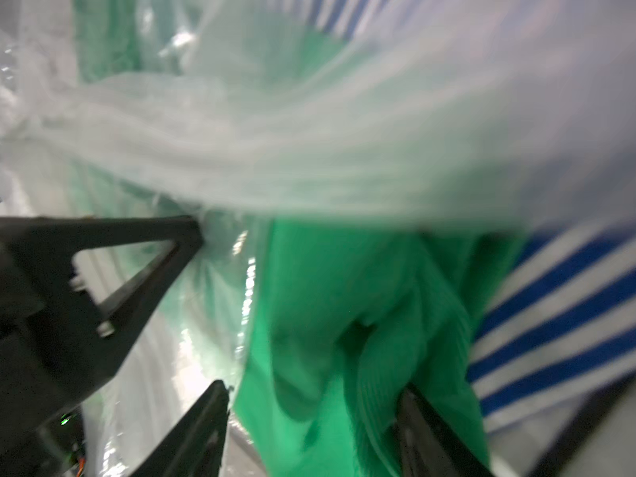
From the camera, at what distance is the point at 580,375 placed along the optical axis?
7.3 centimetres

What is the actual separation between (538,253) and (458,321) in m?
0.029

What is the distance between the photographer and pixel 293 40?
95 mm

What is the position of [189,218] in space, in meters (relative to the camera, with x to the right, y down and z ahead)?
(-0.067, -0.010, 0.141)

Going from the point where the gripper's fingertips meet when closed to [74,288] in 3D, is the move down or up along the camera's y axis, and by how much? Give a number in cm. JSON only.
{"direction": "up", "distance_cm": 3.4}

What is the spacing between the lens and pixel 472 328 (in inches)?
3.41

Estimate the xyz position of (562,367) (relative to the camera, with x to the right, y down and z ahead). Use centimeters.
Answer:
(7.0, 3.4, 7.5)

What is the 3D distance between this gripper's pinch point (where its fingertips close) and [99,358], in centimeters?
8.3

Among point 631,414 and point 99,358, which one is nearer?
point 631,414

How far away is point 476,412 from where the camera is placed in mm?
87

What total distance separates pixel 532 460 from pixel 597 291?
0.181ft

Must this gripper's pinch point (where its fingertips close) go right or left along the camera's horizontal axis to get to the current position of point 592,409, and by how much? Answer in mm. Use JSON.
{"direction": "right", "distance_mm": 74}

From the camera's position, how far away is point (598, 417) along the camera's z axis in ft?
0.238

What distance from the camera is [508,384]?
0.275 feet

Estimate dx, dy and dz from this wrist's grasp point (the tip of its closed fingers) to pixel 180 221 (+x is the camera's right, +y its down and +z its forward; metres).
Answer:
(-0.072, -0.059, 0.042)

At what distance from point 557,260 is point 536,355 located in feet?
0.090

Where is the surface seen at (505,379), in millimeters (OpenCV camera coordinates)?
(60, 42, 84)

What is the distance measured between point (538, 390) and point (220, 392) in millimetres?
100

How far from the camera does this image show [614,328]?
6.7 centimetres

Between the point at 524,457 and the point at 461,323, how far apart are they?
4.5cm

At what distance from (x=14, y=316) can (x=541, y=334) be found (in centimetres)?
14.7

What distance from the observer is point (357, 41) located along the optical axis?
85mm

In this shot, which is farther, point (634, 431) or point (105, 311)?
point (105, 311)

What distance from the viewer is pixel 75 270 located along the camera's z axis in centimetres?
9.7

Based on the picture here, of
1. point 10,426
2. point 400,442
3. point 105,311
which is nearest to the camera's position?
point 10,426

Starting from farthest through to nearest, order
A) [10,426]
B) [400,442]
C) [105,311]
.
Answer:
[105,311] → [400,442] → [10,426]
